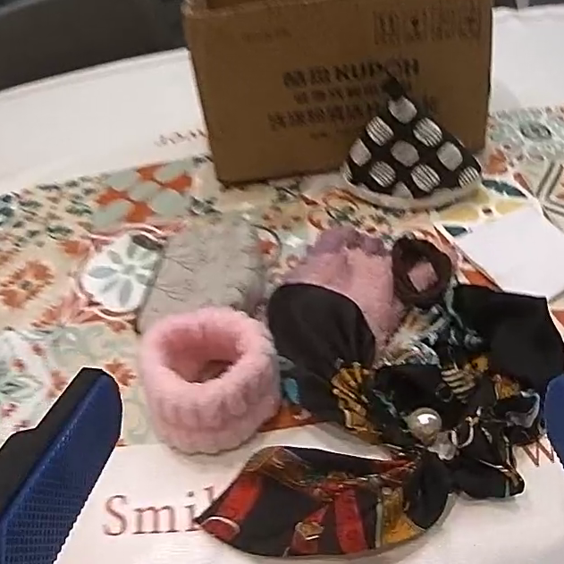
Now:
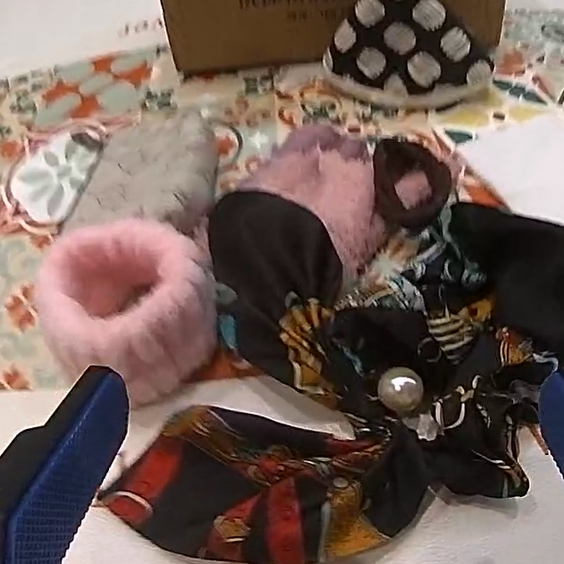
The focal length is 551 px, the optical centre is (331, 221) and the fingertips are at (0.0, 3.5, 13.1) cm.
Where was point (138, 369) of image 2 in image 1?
[227, 421]
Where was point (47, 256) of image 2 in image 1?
[143, 338]
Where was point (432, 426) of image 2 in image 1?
[449, 449]
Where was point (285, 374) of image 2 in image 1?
[338, 419]
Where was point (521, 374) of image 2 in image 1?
[512, 406]
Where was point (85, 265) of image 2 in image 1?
[175, 344]
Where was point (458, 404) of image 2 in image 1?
[468, 428]
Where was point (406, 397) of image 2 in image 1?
[430, 429]
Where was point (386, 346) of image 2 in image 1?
[412, 392]
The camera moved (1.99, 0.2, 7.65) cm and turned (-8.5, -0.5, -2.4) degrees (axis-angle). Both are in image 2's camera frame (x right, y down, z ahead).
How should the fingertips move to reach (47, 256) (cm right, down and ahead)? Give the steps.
Same point in image 1: (143, 338)
Lens distortion: too large to triangulate
Depth ~ 20.6 cm
Right of the camera ~ -11.7 cm
Down from the camera ~ 1.5 cm
Offset = (right, down, depth) - fingertips = (-11.7, 1.5, 20.6) - (0.0, 3.5, 13.1) = (-11.7, -2.0, 7.5) cm
Between the fingers? no
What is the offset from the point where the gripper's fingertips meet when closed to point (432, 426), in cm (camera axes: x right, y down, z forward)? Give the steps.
Same point in image 1: (449, 449)
Lens distortion: too large to triangulate
Depth ~ 19.2 cm
Right of the camera ~ 3.7 cm
Down from the camera ~ 7.6 cm
Offset = (right, down, depth) - fingertips = (3.7, 7.6, 19.2) - (0.0, 3.5, 13.1) = (3.7, 4.1, 6.1) cm
Between the fingers? no
